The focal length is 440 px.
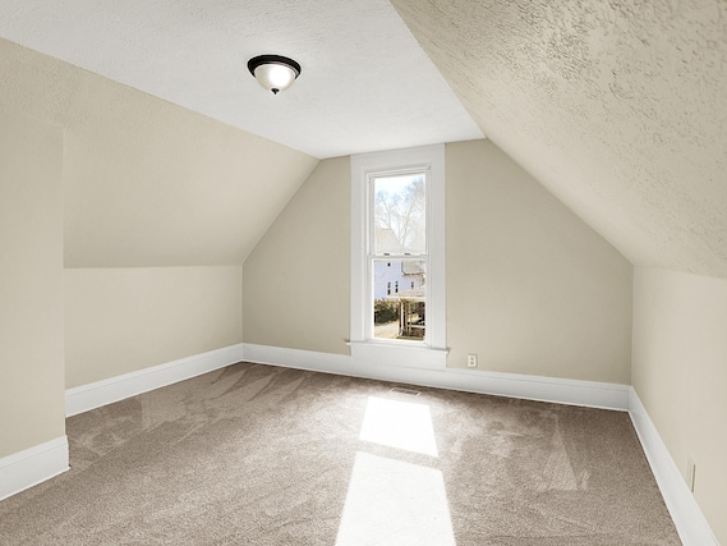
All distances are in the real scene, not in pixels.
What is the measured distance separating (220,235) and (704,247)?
4.10 metres

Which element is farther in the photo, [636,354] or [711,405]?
[636,354]

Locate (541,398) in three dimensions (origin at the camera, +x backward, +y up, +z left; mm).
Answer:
(-3827, -1103, -1566)

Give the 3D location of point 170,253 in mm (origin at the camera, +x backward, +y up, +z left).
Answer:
(-4273, 186, 1871)

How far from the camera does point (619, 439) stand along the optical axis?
2.98 metres

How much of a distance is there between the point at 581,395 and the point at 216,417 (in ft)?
9.94

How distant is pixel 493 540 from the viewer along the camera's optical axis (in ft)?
6.44

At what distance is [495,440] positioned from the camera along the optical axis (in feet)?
9.89

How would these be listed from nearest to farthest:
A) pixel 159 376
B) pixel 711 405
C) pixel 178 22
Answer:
1. pixel 711 405
2. pixel 178 22
3. pixel 159 376

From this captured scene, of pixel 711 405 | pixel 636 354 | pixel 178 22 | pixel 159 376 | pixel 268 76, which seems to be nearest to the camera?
pixel 711 405

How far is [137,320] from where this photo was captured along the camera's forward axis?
412 cm

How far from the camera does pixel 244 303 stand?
17.5 ft

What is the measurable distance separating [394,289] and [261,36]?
292cm

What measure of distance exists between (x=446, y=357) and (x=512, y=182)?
1734 mm

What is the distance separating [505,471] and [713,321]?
1420mm

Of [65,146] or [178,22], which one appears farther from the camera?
[65,146]

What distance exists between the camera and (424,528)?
206 centimetres

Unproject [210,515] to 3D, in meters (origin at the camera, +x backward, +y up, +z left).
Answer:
(-2.17, -1.20, 0.76)

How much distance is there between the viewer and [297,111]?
10.7ft

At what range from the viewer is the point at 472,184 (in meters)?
4.05

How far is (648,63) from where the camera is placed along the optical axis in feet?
2.57

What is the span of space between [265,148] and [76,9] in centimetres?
214

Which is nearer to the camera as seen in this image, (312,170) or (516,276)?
(516,276)
